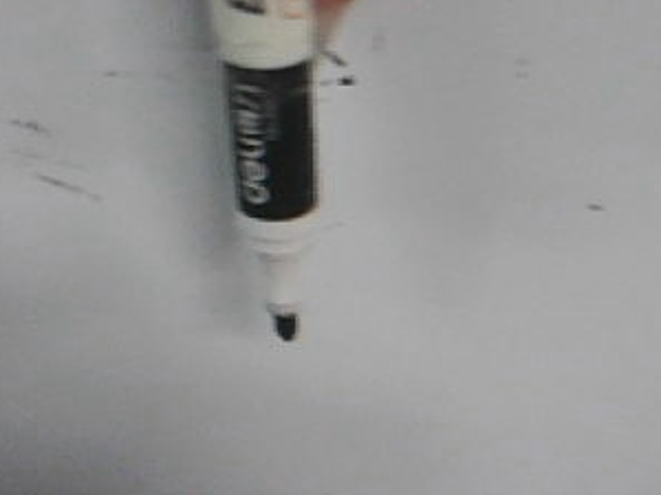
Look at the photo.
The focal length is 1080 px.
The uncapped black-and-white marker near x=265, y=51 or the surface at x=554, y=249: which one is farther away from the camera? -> the surface at x=554, y=249
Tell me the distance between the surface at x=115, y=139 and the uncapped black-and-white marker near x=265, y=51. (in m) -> 0.054 meters
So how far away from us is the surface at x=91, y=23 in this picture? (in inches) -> 7.9 inches
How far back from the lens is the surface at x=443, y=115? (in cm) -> 20.7 centimeters
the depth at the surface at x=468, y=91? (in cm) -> 20.4 centimeters
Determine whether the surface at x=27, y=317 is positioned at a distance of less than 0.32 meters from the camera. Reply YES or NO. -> YES
